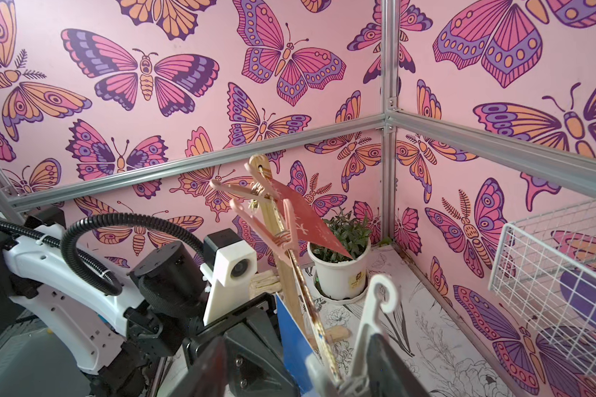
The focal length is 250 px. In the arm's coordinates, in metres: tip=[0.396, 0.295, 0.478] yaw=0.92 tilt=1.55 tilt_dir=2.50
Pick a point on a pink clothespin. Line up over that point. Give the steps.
Pink clothespin: pixel (285, 242)
Going straight down, the gripper lands at: (304, 374)
Offset right in the picture ≈ -0.018 m
Offset up in the picture ≈ 0.117 m
Picture right, in the arm's axes = (cos(yaw), sin(yaw)) = (cos(0.92), sin(0.92)) = (0.606, 0.796)
Picture up, in the arm's axes = (-sin(yaw), cos(yaw)) = (-0.796, 0.606)
Move = offset right · picture right + offset up · picture up = -0.018 · (0.606, 0.796) + 0.117 · (-0.796, 0.606) = (-0.104, 0.057) m
Goal = tip + move = (0.396, 0.295) + (-0.104, 0.057) = (0.292, 0.352) m
Distance to move = √((-0.104)² + 0.057²) = 0.119 m
Already lined up (within 0.02 m)? 0.119 ≥ 0.02, so no
